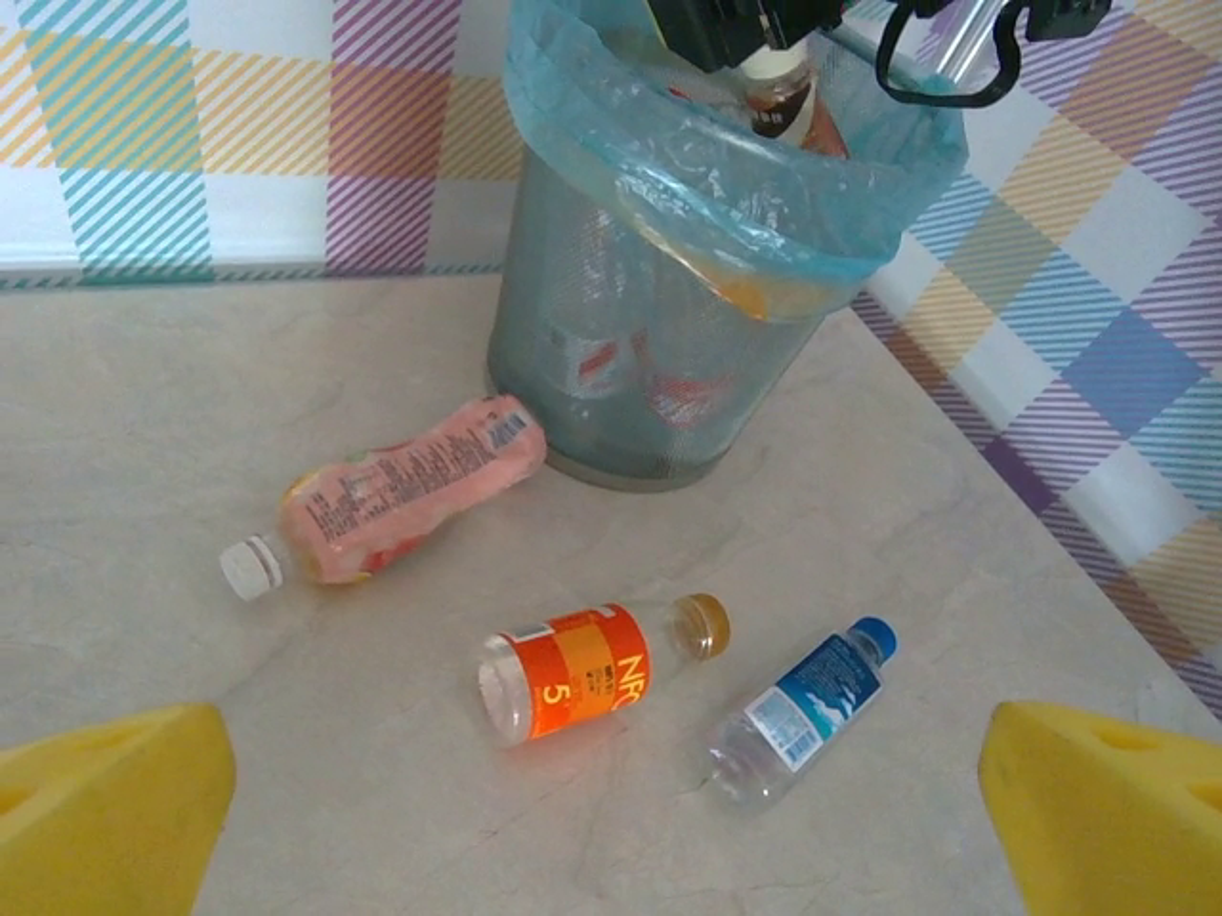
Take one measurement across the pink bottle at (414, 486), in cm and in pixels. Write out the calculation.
Real size ≈ 20.5 cm
Endpoints: (227, 580), (537, 426)
Size in pixels = √((537 − 227)² + (580 − 426)²) = 346 px
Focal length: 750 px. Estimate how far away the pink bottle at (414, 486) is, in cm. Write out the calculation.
Depth = focal length × real size ÷ size in pixels = 750 × 20.5 ÷ 346 = 44.4 cm
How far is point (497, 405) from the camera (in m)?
0.497
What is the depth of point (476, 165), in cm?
63.0
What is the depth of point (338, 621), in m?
0.432
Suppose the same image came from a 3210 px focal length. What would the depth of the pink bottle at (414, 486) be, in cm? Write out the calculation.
Depth = focal length × real size ÷ size in pixels = 3210 × 20.5 ÷ 346 = 190.2 cm
